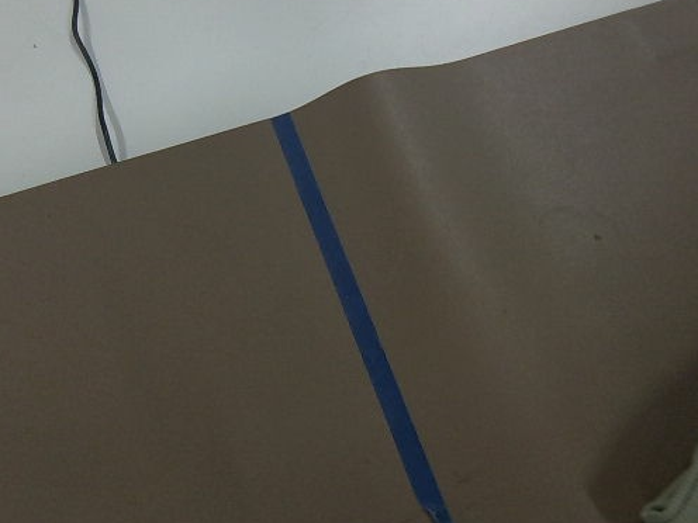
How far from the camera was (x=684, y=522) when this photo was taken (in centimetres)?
26.5

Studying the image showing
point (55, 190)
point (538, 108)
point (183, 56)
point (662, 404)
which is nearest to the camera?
point (662, 404)

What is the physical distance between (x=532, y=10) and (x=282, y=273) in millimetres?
324

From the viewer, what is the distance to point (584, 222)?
0.315 meters

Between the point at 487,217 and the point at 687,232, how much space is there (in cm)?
9.6

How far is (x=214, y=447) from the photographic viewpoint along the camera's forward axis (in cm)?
27.3

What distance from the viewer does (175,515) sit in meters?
0.264

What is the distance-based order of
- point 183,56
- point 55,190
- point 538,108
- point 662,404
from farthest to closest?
point 183,56 > point 538,108 > point 55,190 > point 662,404

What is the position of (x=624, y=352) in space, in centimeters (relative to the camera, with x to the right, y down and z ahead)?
(12.2, 4.0, 29.1)

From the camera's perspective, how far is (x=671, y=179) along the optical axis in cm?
32.4

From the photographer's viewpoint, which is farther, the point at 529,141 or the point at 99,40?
the point at 99,40

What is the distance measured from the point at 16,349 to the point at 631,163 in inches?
11.93

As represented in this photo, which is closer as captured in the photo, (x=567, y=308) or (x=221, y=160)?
(x=567, y=308)

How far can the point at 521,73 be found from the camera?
1.135ft

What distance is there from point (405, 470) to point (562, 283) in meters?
0.112

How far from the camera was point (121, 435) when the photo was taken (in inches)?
10.81

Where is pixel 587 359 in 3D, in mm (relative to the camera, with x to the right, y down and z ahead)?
(105, 43, 289)

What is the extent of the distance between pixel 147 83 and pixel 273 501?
0.318 metres

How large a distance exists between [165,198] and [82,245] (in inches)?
1.72

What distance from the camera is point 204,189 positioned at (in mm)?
317

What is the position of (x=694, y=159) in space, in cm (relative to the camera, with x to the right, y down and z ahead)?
(17.4, -5.1, 32.9)

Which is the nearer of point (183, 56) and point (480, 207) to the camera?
point (480, 207)

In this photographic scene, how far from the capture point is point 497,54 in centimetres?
35.1
